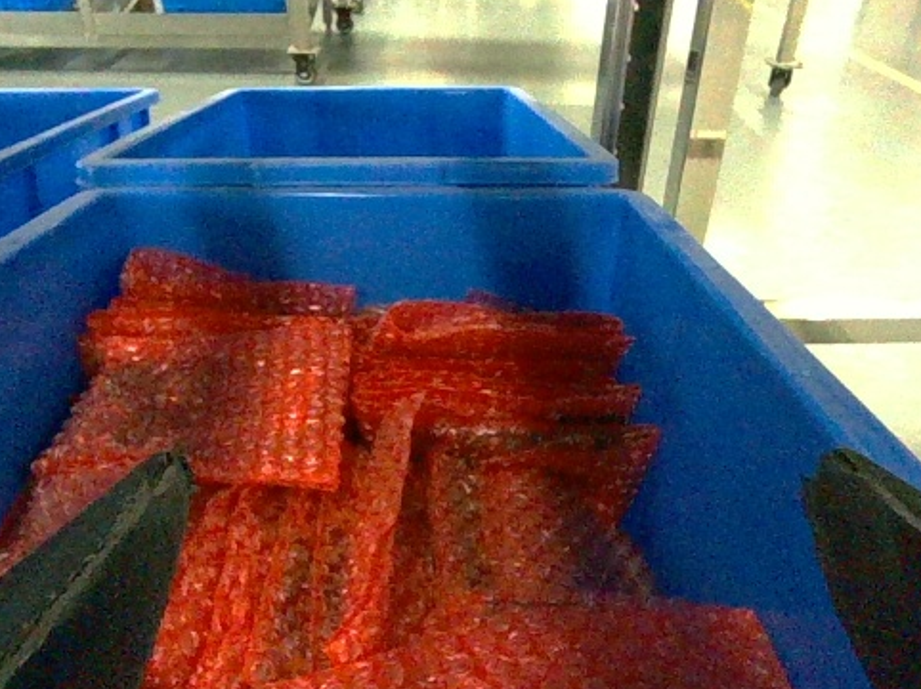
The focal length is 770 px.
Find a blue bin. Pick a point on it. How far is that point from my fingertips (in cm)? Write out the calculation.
Where the fingertips would meet: pixel (492, 470), depth ≈ 10.1 cm
Blue bin: pixel (264, 138), depth ≈ 91.8 cm
Forward = object depth - fingertip depth = 91.8 - 10.1 = 81.7 cm
Right of the fingertips ≈ -20.1 cm
Down from the fingertips ≈ -21.5 cm
Distance = sqrt(forward^2 + right^2 + down^2) = sqrt(81.7^2 + (-20.1)^2 + (-21.5)^2) = 86.8 cm
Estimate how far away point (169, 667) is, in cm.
23.8
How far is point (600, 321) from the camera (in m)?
0.407
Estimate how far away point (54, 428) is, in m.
0.387
